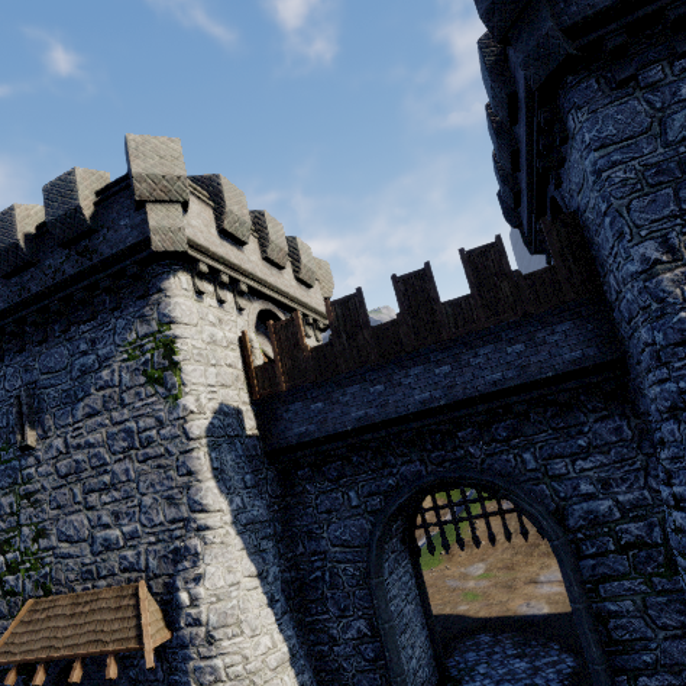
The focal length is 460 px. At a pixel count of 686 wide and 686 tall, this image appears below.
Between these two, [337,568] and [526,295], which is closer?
[526,295]

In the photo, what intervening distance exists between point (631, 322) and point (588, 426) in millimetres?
3011

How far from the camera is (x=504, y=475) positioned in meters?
11.7

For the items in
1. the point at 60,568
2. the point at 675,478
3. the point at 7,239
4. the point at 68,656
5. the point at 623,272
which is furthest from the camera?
the point at 7,239

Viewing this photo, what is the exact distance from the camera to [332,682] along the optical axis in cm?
1231

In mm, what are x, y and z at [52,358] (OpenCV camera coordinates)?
(-8682, 514, 13850)

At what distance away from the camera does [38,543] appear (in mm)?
12898

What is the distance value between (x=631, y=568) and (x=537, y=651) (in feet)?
23.5

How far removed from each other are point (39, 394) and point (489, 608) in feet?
64.9

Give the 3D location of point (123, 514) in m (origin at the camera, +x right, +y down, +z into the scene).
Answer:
(-5.83, 4.59, 11.92)

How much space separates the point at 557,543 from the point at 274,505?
7.67 metres

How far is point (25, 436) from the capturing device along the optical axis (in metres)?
13.5

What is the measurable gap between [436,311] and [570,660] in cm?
1208

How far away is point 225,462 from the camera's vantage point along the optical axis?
38.7 feet

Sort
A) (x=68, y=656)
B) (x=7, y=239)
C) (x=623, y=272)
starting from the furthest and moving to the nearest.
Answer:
(x=7, y=239) > (x=68, y=656) > (x=623, y=272)

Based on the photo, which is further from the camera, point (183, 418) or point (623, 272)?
point (183, 418)

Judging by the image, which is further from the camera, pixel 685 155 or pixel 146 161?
pixel 146 161

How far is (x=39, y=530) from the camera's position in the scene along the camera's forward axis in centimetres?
1295

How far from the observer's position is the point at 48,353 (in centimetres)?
1395

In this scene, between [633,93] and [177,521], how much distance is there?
13376 millimetres

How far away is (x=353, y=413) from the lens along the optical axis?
42.5 ft

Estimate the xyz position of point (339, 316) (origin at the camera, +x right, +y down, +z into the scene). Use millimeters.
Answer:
(-112, -704, 13386)

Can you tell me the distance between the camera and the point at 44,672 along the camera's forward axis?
10.9m
